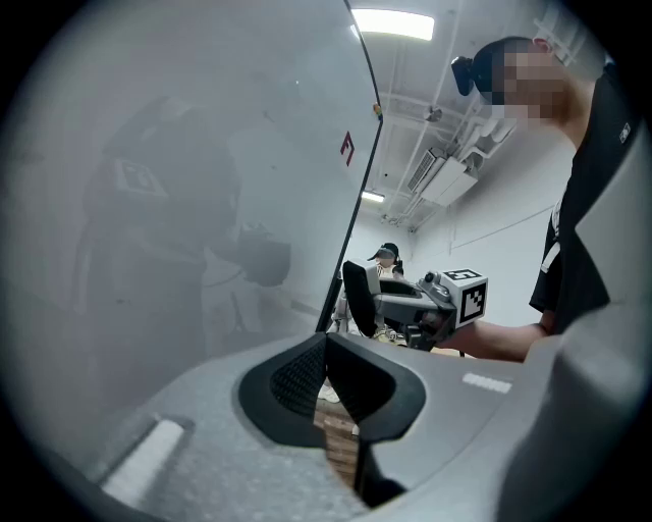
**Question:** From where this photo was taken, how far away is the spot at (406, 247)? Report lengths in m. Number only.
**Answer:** 4.377

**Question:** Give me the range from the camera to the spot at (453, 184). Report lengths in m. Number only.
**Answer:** 1.910

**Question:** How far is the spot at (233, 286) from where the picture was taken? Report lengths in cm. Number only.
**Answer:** 14.2

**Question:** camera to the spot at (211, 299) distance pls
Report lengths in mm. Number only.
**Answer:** 123

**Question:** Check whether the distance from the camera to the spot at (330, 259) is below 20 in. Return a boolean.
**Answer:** true

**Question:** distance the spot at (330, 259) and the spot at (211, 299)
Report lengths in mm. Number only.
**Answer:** 245

